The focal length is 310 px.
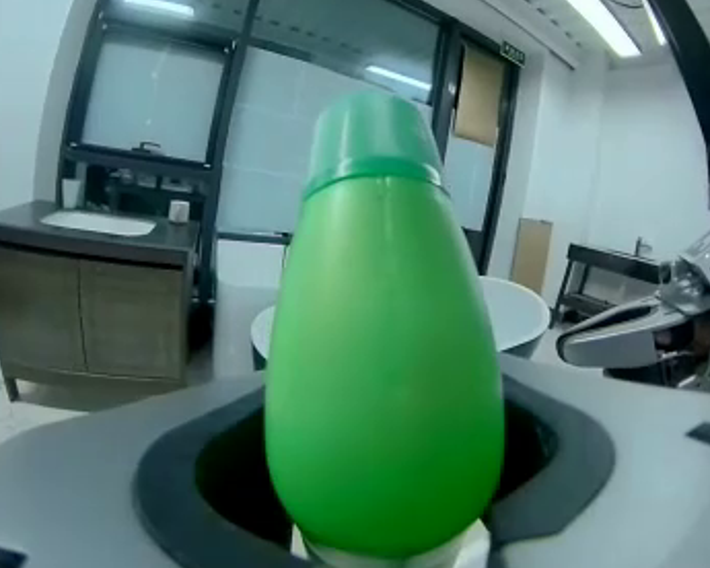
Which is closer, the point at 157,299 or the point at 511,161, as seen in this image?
the point at 157,299

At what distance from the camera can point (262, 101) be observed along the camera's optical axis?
66.10 inches

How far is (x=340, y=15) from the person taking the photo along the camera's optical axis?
64.25 inches

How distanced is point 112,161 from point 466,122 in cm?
263.4

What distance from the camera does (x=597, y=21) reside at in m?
1.18

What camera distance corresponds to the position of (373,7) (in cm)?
169.3

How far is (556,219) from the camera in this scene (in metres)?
2.77

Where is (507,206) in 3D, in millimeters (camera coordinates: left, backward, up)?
(-1456, -2700, 683)

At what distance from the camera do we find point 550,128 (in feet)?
7.77

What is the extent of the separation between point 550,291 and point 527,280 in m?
0.35

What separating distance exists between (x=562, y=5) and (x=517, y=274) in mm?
2475

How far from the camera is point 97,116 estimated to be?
132.3 centimetres

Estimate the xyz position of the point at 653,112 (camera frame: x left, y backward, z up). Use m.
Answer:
(-2.746, -1.823, 1.372)

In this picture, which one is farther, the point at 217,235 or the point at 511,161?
the point at 511,161

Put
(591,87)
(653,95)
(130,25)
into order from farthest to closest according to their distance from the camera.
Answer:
(591,87) → (653,95) → (130,25)

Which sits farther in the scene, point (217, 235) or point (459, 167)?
point (459, 167)

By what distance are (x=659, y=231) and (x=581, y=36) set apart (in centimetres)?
199.9

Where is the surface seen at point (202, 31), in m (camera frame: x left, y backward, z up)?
(0.923, -1.306, 1.384)

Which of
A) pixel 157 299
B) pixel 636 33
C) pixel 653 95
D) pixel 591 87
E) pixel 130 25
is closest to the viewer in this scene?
pixel 157 299

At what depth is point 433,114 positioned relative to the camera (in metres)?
2.20

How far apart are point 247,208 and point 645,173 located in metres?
3.36

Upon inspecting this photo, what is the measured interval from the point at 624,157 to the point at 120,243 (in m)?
3.68

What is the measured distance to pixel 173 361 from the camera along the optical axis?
3.662 feet
